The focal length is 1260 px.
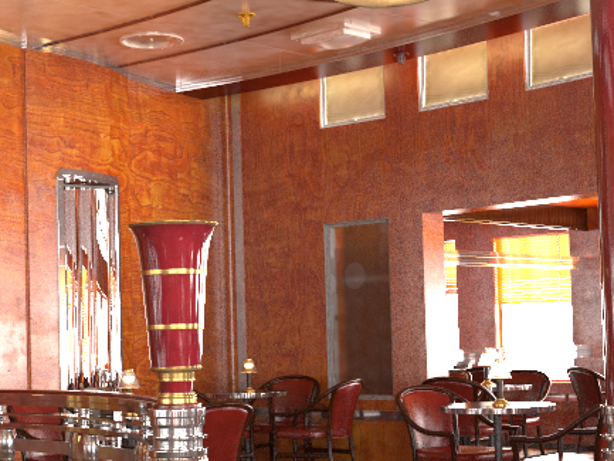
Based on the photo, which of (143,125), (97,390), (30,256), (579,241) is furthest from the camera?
(579,241)

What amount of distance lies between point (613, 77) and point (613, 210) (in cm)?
50

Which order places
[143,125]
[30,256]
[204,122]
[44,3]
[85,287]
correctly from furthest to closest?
1. [204,122]
2. [143,125]
3. [85,287]
4. [30,256]
5. [44,3]

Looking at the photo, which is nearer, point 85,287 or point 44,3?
point 44,3

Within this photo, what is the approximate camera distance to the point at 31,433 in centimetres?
753

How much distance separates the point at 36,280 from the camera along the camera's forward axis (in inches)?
335

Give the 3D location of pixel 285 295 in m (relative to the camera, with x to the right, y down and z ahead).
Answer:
(-0.18, 0.55, 10.58)

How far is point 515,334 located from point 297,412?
262cm

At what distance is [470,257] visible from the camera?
1041cm

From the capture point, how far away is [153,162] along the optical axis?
32.7 ft

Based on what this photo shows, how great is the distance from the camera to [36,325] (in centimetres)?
849

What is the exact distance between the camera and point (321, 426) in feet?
31.1

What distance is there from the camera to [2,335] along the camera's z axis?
8.22 meters

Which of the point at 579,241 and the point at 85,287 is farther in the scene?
the point at 579,241

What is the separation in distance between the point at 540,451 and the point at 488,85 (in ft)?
9.69

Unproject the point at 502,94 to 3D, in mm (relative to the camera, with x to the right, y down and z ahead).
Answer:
(1420, -987, 9254)

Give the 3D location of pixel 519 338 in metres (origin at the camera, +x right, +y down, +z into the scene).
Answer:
(1.83, 0.93, 10.89)

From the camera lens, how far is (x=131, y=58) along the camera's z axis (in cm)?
927

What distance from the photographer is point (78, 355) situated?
9.12 metres

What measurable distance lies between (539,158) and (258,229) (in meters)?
2.77

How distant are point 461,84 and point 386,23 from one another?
1292 mm

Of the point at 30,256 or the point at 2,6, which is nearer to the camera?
the point at 2,6

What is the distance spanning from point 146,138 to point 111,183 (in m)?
0.78
